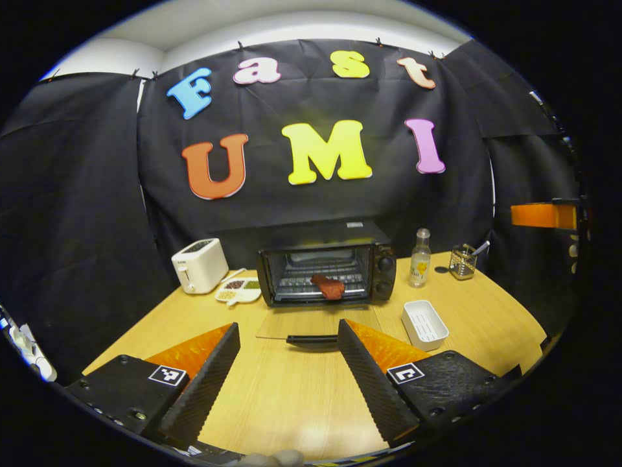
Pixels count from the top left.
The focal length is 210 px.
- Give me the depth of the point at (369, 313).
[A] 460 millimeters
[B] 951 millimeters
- [A] 460 millimeters
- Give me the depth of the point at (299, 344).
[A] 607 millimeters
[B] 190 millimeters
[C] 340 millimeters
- [C] 340 millimeters
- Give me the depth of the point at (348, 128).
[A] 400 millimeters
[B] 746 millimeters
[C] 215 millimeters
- [B] 746 millimeters
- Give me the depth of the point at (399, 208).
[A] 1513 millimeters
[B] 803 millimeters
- [B] 803 millimeters
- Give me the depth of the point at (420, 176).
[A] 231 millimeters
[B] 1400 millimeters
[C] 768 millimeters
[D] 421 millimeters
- [C] 768 millimeters
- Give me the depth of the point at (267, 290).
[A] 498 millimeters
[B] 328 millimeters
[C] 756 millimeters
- [A] 498 millimeters
